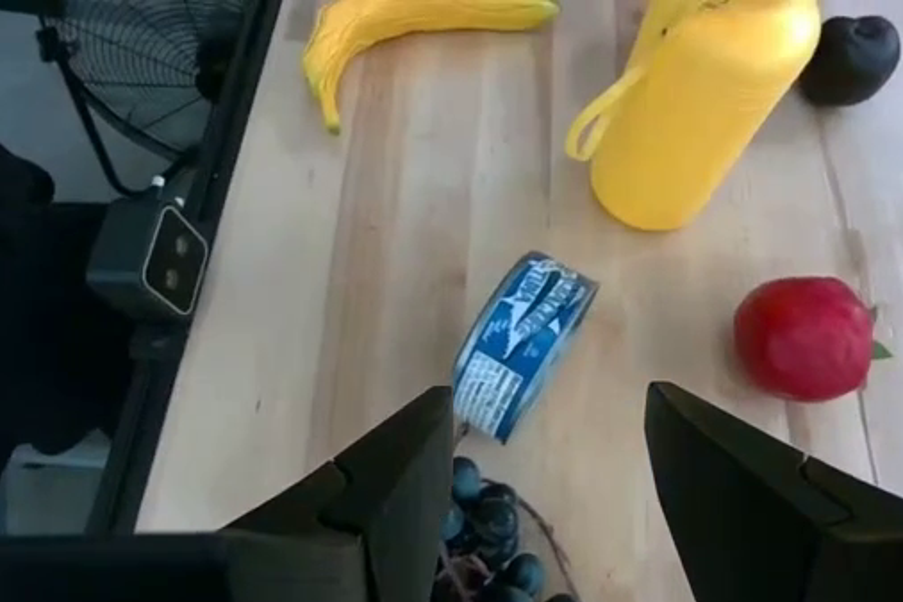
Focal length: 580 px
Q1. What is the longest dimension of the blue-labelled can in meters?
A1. It comes to about 0.077 meters.

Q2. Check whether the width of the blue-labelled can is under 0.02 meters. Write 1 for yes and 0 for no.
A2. 0

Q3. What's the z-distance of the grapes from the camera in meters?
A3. Somewhere near 0.246 meters.

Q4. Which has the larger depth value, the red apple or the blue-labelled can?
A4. That would be the red apple.

